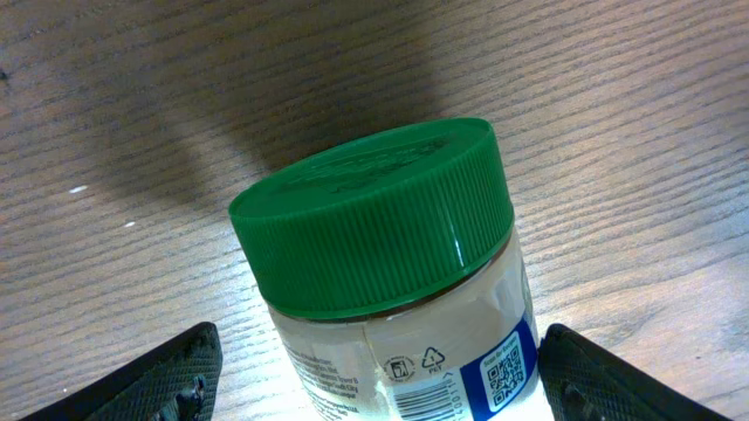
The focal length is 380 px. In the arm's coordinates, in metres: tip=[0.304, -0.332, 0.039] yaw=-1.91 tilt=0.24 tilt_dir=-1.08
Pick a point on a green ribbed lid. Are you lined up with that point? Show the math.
Green ribbed lid: at (375, 216)
Where the gripper would land: (374, 345)
Error right in the picture ≈ -0.002 m
Error up in the picture ≈ 0.039 m
Picture right, in the arm's axes = (cos(yaw), sin(yaw)) = (cos(-1.91), sin(-1.91)) = (-0.333, -0.943)
Picture up, in the arm's axes = (-sin(yaw), cos(yaw)) = (0.943, -0.333)
Move = error right × picture right + error up × picture up = -0.002 × (-0.333, -0.943) + 0.039 × (0.943, -0.333) = (0.037, -0.011) m
Goal = tip + move = (0.304, -0.332) + (0.037, -0.011) = (0.341, -0.343) m
Length of the move = √(0.037² + (-0.011)²) = 0.039 m
Lined up (within 0.02 m)? 0.039 ≥ 0.02, so no
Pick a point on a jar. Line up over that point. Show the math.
Jar: at (386, 294)
Where the gripper would land: (374, 345)
Error right in the picture ≈ 0.000 m
Error up in the picture ≈ 0.025 m
Picture right, in the arm's axes = (cos(yaw), sin(yaw)) = (cos(-1.91), sin(-1.91)) = (-0.333, -0.943)
Picture up, in the arm's axes = (-sin(yaw), cos(yaw)) = (0.943, -0.333)
Move = error right × picture right + error up × picture up = 0.000 × (-0.333, -0.943) + 0.025 × (0.943, -0.333) = (0.024, -0.008) m
Goal = tip + move = (0.304, -0.332) + (0.024, -0.008) = (0.328, -0.340) m
Length of the move = √(0.024² + (-0.008)²) = 0.025 m
Lined up before moving (within 0.02 m)? 0.025 ≥ 0.02, so no
